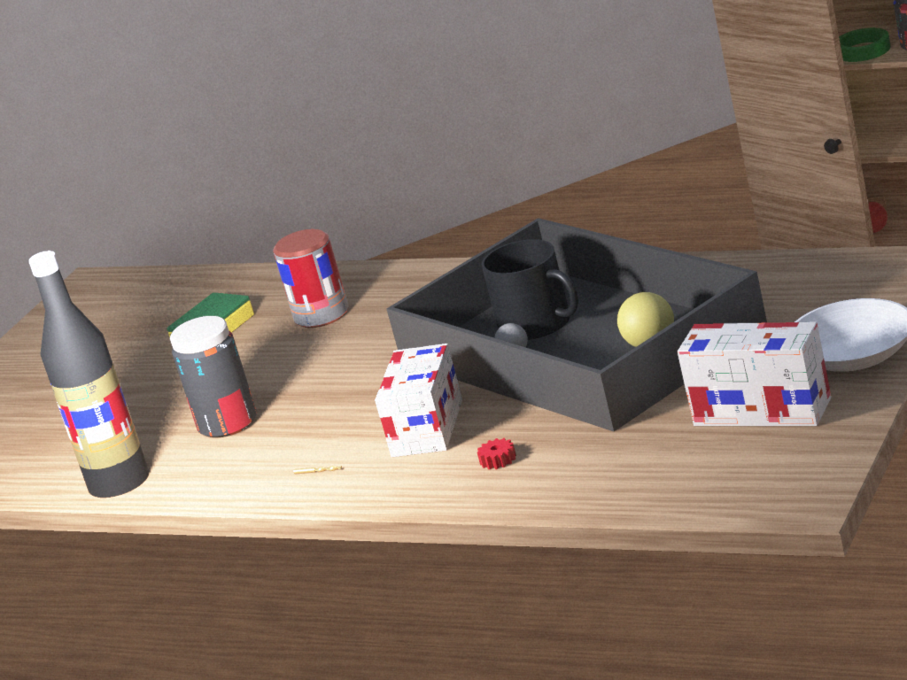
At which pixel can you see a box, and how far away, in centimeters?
(419, 400), 277.3 centimeters

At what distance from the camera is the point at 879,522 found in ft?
13.405

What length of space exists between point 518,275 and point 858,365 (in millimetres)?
456

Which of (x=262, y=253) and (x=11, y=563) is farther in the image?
(x=262, y=253)

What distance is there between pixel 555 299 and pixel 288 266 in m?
0.370

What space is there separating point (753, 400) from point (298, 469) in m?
0.536

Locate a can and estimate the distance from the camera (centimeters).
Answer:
[311, 278], 313.8 centimeters

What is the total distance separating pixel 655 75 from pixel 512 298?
8.971ft

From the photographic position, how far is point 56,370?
2.821 metres

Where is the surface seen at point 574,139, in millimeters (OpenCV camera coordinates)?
(276, -458, 5606)

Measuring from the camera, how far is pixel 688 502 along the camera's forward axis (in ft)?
8.454

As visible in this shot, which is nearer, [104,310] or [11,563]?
[104,310]

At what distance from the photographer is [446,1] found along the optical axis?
5380mm

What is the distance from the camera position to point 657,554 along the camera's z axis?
4.160 metres

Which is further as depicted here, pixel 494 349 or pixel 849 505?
pixel 494 349

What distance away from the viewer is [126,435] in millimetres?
2874

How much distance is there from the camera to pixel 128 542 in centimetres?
463.2

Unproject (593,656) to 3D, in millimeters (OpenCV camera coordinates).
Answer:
(225, 508, 3937)

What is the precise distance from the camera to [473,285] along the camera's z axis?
3.072 metres
